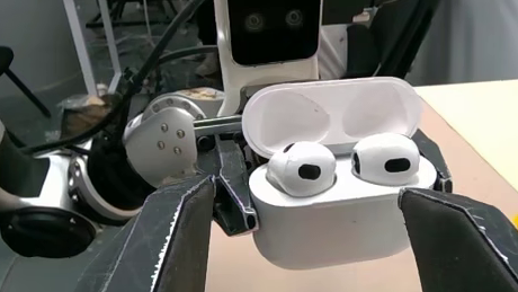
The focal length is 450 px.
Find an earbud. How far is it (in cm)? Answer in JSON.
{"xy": [301, 171], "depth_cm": 11.8}
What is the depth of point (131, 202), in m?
0.32
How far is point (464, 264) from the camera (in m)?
0.08
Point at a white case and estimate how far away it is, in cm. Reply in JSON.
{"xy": [348, 223], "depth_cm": 12.6}
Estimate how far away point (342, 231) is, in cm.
12.7
